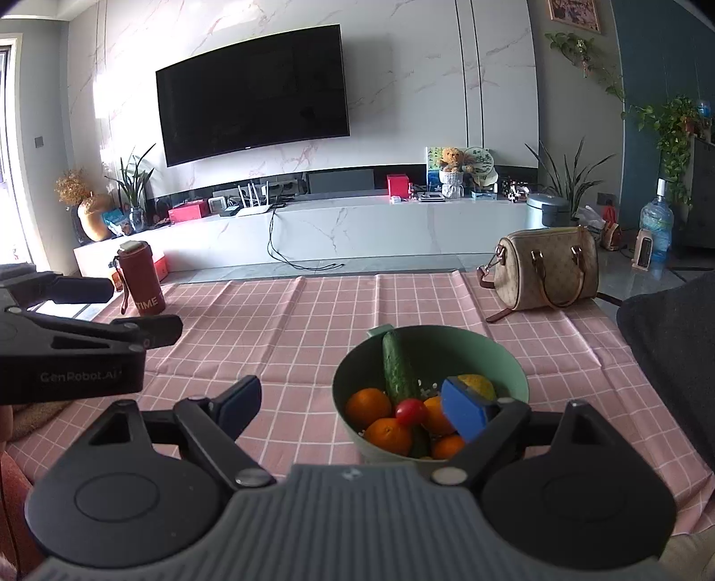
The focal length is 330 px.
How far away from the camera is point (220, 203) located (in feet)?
6.536

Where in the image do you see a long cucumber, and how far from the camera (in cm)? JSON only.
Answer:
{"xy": [396, 371], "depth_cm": 34.4}

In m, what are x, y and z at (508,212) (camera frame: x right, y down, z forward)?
(0.875, -0.499, 1.697)

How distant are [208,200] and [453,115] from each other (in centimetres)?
163.6

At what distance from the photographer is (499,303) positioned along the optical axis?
1.865ft

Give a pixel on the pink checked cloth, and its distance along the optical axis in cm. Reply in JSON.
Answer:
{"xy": [313, 322], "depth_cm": 57.0}

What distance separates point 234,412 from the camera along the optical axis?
10.2 centimetres

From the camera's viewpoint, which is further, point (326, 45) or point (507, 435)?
point (326, 45)

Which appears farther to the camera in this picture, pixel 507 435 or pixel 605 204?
pixel 605 204

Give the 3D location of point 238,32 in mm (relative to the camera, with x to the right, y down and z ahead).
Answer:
(-693, -1633, 1459)

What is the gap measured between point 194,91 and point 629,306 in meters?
2.216

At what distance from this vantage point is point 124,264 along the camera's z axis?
1.865 ft

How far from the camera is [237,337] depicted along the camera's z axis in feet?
1.795

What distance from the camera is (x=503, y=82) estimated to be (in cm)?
153.7

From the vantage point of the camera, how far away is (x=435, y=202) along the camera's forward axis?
1724 mm

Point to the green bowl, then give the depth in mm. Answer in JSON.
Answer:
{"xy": [514, 371], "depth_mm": 315}

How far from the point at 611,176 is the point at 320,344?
241.3 centimetres

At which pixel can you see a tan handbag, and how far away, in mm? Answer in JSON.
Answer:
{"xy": [548, 268], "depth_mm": 503}

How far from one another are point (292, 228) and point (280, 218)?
89 millimetres

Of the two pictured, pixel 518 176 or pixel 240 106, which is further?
pixel 518 176

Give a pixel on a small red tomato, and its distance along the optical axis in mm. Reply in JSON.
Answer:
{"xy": [411, 412], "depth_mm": 279}

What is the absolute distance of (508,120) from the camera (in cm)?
165.3
